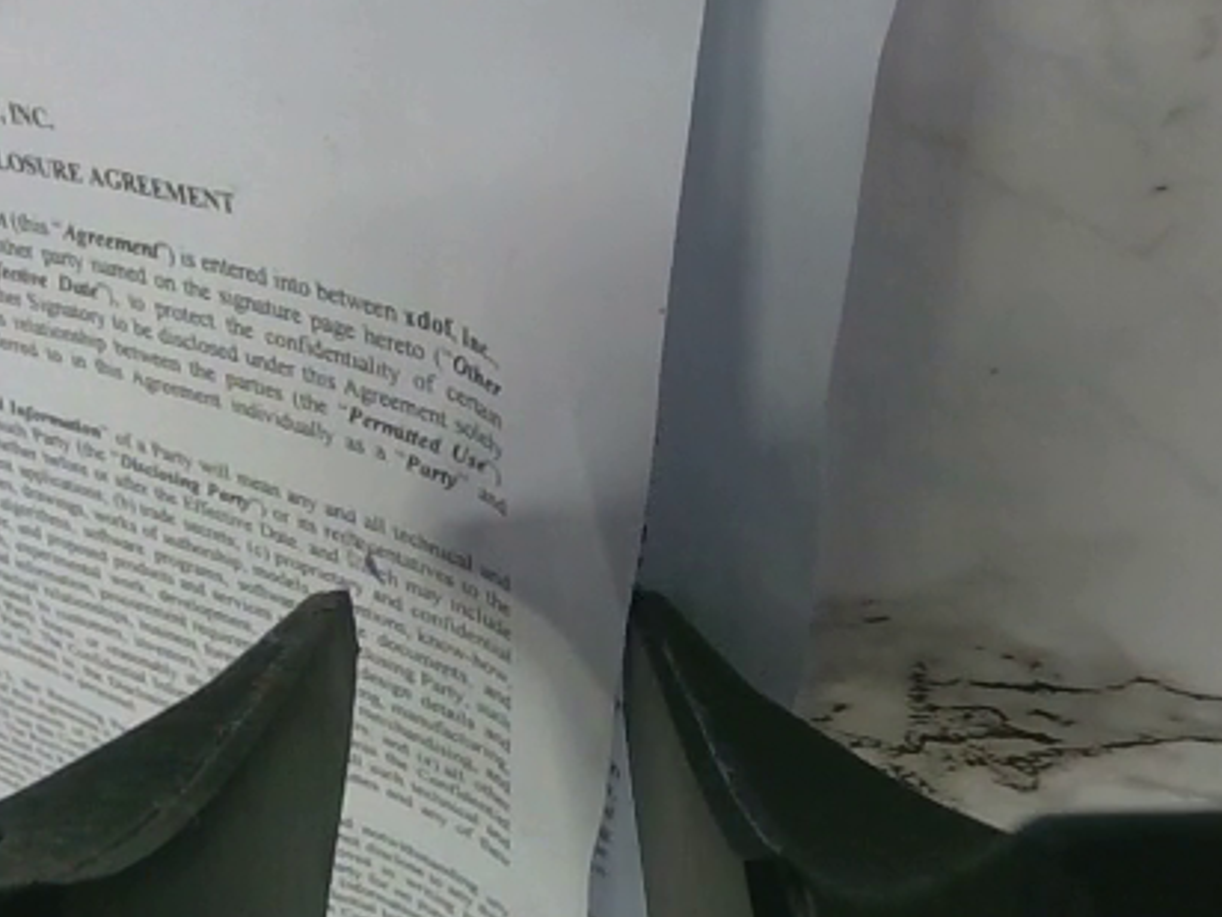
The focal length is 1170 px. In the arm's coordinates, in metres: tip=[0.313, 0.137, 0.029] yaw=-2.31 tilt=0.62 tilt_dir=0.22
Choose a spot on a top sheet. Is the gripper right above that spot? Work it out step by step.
Top sheet: pixel (170, 280)
Spot straight below the gripper: (514, 586)
Error right in the picture: about -0.050 m
Error up in the picture: about 0.036 m
Picture right, in the arm's axes = (cos(yaw), sin(yaw)) = (cos(-2.31), sin(-2.31)) = (-0.674, -0.739)
Picture up, in the arm's axes = (-sin(yaw), cos(yaw)) = (0.739, -0.674)
Move = error right * picture right + error up * picture up = -0.050 * (-0.674, -0.739) + 0.036 * (0.739, -0.674) = (0.060, 0.013) m
Target = tip + move = (0.313, 0.137) + (0.060, 0.013) = (0.373, 0.150) m
Distance to move = sqrt(0.060^2 + 0.013^2) = 0.061 m
Lined up (within 0.02 m)? 0.061 >= 0.02, so no
